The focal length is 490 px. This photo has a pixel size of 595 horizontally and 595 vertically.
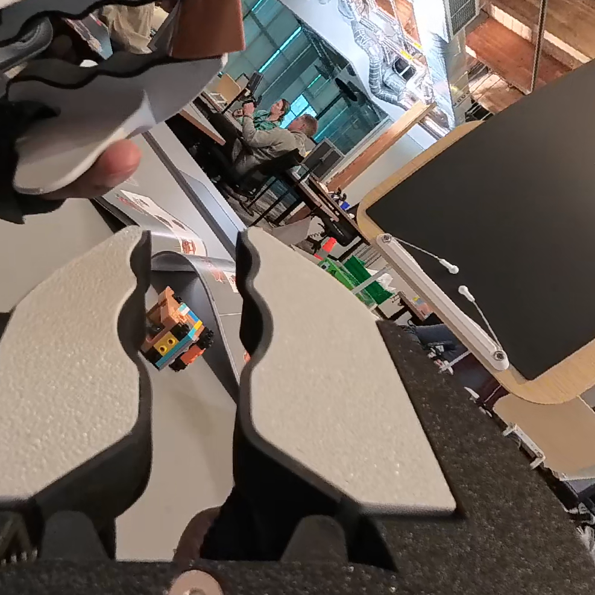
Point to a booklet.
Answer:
(169,225)

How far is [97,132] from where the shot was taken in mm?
136

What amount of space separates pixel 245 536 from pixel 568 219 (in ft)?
1.982

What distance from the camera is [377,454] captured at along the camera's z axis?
2.98 inches

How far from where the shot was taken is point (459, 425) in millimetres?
83

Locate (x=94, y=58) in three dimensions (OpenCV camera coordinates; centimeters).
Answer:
(-21.8, -25.7, 46.4)

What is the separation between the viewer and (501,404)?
1.895 meters

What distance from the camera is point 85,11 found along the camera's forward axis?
126 mm

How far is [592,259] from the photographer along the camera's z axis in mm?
662

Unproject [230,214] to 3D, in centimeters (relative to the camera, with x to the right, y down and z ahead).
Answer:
(-12.8, -15.1, 83.2)

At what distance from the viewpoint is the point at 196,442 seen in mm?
297

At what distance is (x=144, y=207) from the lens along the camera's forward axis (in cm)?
46.7
